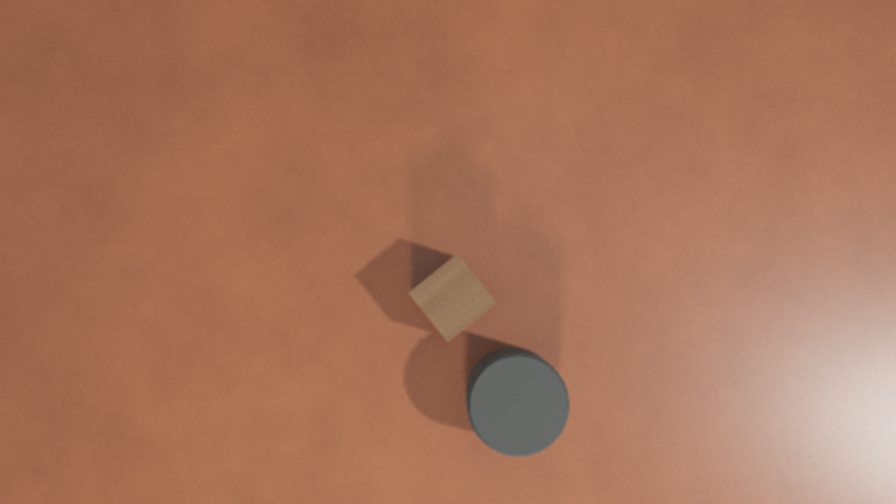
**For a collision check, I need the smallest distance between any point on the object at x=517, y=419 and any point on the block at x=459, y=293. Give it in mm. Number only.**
19

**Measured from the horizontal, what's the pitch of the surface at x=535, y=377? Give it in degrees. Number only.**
0

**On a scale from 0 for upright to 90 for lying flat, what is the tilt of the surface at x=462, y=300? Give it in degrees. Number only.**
90

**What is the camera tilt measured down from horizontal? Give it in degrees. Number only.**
87

